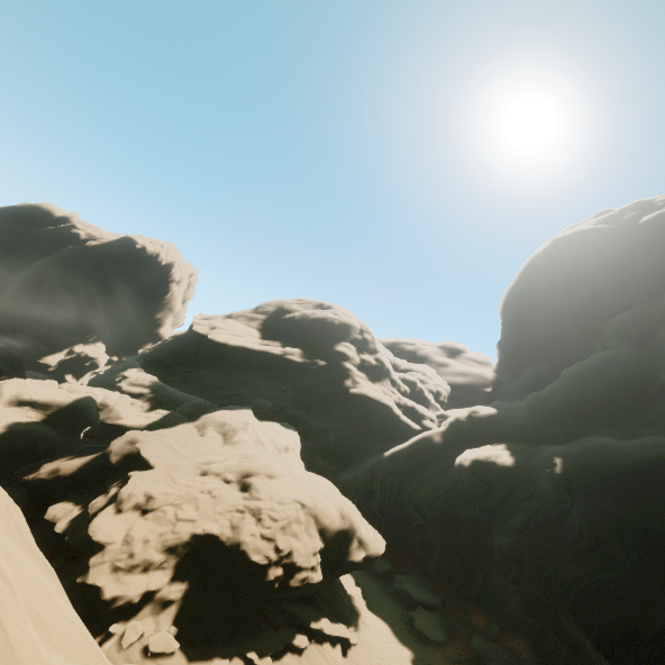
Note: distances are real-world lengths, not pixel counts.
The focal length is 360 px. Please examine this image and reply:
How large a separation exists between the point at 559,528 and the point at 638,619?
26.6 feet

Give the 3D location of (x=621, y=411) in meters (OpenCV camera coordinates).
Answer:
(22.84, 6.33, 28.14)

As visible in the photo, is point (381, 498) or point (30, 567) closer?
point (30, 567)

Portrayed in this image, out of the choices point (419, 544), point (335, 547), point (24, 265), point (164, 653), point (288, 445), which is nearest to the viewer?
point (164, 653)

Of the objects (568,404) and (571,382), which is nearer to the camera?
(568,404)

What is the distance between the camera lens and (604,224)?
55761mm

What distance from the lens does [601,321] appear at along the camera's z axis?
148 feet

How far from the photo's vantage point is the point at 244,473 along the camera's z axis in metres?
21.1

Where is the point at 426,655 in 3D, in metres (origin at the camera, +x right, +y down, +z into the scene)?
(5.73, 19.80, 21.37)

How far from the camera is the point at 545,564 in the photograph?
68.2 ft

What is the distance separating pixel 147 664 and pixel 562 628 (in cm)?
2083

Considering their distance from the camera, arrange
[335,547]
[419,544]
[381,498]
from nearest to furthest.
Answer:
[335,547] → [419,544] → [381,498]

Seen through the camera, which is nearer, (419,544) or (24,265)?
(419,544)

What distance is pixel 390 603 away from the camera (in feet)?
89.4

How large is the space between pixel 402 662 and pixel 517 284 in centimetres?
6480

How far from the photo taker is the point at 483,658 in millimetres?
20335

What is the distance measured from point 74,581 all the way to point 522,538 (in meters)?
24.9

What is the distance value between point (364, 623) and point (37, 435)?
29.5 m

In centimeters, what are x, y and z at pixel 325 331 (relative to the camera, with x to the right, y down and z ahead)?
(-91, 5, 4440)

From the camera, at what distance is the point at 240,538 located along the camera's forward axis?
1656cm

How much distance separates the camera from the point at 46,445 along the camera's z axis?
98.7 feet

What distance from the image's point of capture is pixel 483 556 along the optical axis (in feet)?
87.1

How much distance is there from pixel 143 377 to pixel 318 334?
34478 millimetres
